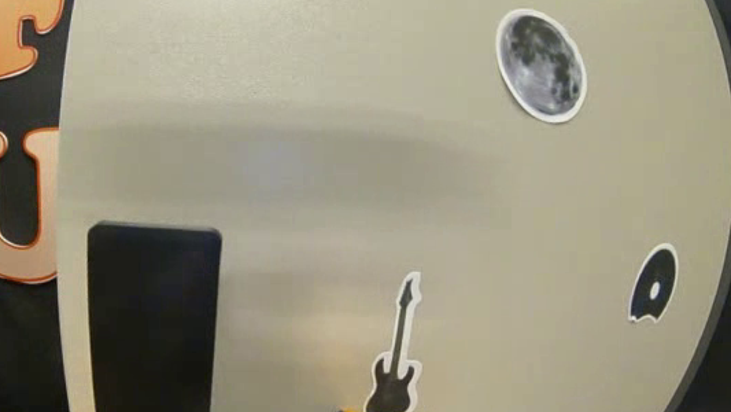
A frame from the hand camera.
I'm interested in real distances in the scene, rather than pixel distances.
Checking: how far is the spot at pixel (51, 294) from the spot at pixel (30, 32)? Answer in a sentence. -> I get 50.6 centimetres.
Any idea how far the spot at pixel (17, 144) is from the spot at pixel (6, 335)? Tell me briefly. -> About 38.1 centimetres, straight-line.
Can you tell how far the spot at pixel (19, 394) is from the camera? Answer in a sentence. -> It's roughly 55.2 centimetres from the lens.
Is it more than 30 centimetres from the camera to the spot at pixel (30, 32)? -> yes
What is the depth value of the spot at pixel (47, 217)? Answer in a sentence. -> The spot at pixel (47, 217) sits about 54.1 centimetres away.
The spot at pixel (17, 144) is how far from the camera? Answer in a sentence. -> The spot at pixel (17, 144) sits about 53.1 centimetres away.
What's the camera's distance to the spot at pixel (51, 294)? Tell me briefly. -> 55.7 centimetres or so.
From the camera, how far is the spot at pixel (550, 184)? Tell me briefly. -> 16.8 centimetres or so.
